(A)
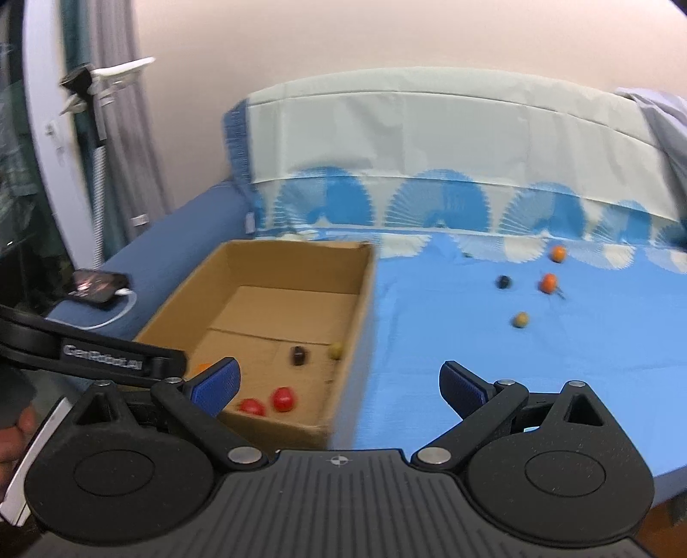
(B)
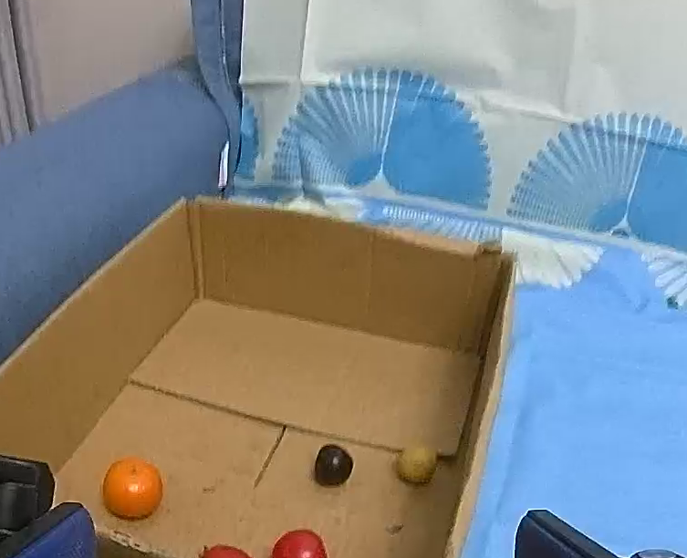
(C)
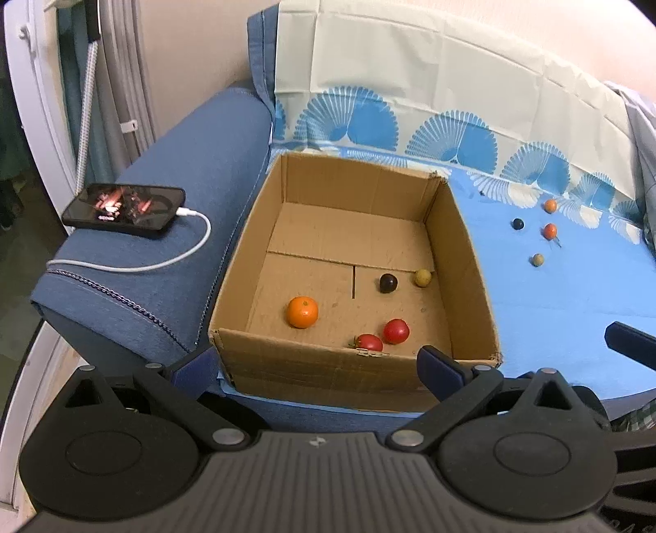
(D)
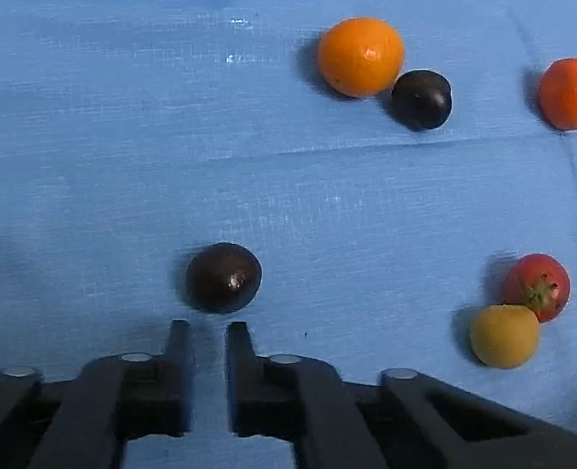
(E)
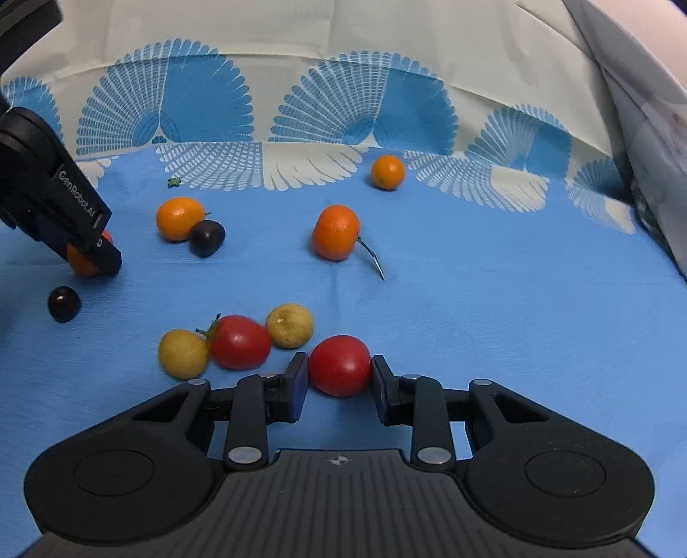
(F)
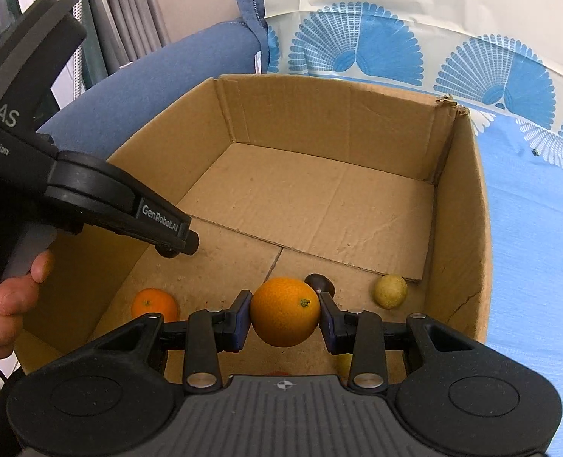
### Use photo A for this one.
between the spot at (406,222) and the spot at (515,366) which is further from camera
The spot at (406,222)

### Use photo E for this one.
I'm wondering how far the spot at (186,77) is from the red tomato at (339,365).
0.408 meters

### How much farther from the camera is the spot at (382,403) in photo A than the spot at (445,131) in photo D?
0.169 meters

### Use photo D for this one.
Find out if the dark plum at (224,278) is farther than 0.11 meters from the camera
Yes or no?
Yes

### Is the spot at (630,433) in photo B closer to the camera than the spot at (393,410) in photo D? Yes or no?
No

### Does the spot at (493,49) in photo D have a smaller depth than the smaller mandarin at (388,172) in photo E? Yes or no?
Yes

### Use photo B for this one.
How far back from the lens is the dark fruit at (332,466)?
0.431 meters

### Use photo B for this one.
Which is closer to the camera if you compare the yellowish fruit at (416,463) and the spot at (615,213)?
The yellowish fruit at (416,463)

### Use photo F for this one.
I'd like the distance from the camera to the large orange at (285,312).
0.115 meters

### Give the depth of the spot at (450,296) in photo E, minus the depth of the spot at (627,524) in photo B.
-0.218 meters

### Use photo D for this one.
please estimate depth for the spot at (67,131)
0.192 meters

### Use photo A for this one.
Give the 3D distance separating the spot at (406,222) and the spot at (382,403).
0.498 meters

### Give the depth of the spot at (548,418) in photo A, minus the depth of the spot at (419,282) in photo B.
-0.481 meters

